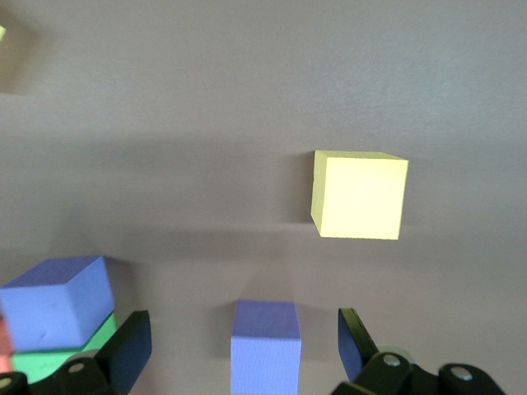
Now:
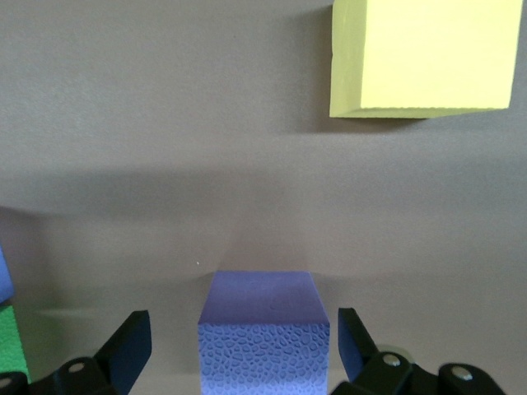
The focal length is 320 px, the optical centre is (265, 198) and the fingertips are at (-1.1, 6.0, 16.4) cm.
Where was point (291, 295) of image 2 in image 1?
[282, 319]
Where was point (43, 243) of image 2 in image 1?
[133, 279]
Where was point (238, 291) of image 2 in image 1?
[251, 315]
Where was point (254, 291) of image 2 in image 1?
[261, 315]
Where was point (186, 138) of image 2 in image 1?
[222, 220]
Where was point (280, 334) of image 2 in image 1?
[275, 349]
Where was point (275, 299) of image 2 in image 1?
[273, 322]
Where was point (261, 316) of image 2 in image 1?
[265, 337]
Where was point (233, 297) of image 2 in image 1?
[249, 322]
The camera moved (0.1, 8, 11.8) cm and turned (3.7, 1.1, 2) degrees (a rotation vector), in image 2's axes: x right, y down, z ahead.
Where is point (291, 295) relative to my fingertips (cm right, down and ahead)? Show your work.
Same point in image 1: (282, 319)
Lens distortion: small
Without the rotation = (282, 319) rotated by (-3.7, -1.1, -2) degrees = (281, 343)
Disparity in y = 343 - 295 = 48 px
Pixels from centre = 343 - 198 = 145 px
Depth = (focal length * move down - pixels from centre * move ahead) / disparity = (320 * 8 - 145 * 11.8) / 48 = (2560 - 1711) / 48 = 849 / 48 = 17.7 cm
Right of the camera = (x - centre x) * depth / focal length = (291 - 265) * 17.7 / 320 = 1.4 cm
Down from the camera = (y - centre y) * depth / focal length = (295 - 198) * 17.7 / 320 = 5.4 cm
From the fingertips = (right, down, depth) - fingertips = (1.4, 5.4, 17.7) - (-1.1, 6.0, 16.4) = (2.5, -0.6, 1.3) cm
Would the fingertips close on that exact spot? maybe
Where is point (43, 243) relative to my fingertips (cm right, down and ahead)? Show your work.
Same point in image 1: (133, 279)
Lens distortion: small
Without the rotation = (133, 279) rotated by (-3.7, -1.1, -2) degrees = (126, 307)
Disparity in x = 126 - 43 = 83 px
Pixels from centre = 126 - 265 = -139 px
Depth = (focal length * move right - pixels from centre * move ahead) / disparity = (320 * 0.1 - (-139) * 11.8) / 83 = (32 - (-1640.2)) / 83 = 1672.2 / 83 = 20.1 cm
Right of the camera: about -14.1 cm
Down from the camera: about 2.8 cm
From the fingertips = (right, down, depth) - fingertips = (-14.1, 2.8, 20.1) - (-1.1, 6.0, 16.4) = (-13.0, -3.2, 3.7) cm
Would the fingertips close on that exact spot? no
